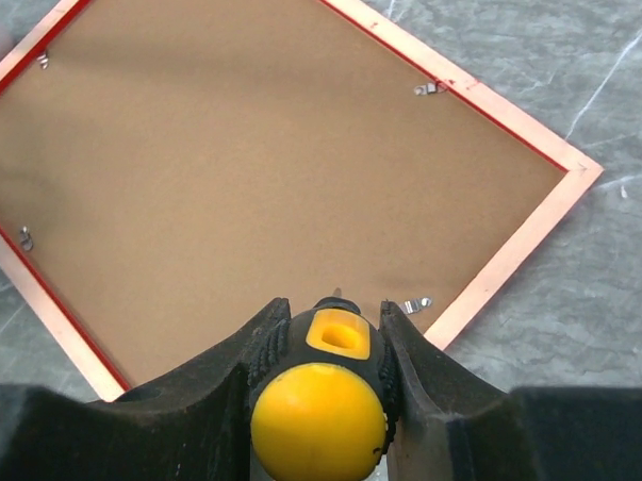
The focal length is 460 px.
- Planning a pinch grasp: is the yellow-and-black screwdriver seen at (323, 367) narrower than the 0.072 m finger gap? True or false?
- True
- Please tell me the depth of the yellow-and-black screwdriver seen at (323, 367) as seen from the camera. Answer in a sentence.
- The z-distance from the camera to the yellow-and-black screwdriver seen at (323, 367) is 0.091 m.
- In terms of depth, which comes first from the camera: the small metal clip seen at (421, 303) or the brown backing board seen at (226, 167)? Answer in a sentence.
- Comparing the small metal clip seen at (421, 303) with the brown backing board seen at (226, 167), the nearer to the camera is the small metal clip.
